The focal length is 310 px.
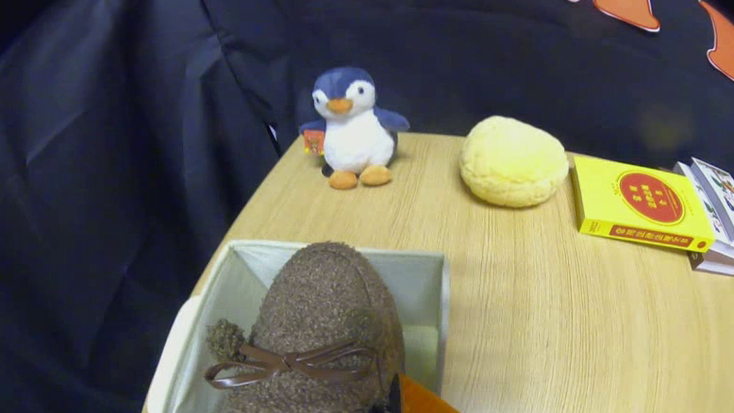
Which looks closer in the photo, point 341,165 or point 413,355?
point 413,355

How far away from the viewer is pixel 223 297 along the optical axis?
0.764 ft

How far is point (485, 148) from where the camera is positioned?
416 mm

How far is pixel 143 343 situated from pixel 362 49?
96.8 cm

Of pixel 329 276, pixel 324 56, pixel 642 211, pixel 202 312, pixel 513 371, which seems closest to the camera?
pixel 329 276

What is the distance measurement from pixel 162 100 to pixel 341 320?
81.9cm

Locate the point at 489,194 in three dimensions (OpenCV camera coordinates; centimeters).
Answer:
(17.3, -2.4, 41.9)

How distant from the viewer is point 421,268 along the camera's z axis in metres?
0.222

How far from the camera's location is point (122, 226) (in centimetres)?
56.5

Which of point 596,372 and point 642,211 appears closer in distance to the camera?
point 596,372

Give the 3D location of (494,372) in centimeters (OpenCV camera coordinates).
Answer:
(14.0, 20.5, 27.0)

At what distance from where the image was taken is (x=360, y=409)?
89 mm

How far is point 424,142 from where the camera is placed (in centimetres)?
59.6

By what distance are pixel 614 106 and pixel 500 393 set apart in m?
0.646

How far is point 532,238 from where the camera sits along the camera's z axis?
39.8cm

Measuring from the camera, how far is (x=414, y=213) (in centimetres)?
47.0

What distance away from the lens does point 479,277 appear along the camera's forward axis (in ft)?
1.208

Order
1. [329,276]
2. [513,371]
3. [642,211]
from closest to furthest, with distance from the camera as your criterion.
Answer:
[329,276] < [513,371] < [642,211]

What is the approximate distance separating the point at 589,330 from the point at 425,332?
0.215m

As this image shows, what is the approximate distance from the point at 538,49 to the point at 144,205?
3.149 ft

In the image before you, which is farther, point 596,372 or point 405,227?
point 405,227

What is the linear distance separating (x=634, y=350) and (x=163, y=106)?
3.539 ft

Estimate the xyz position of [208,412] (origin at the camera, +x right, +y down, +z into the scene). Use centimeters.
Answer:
(-14.4, 19.4, 18.3)
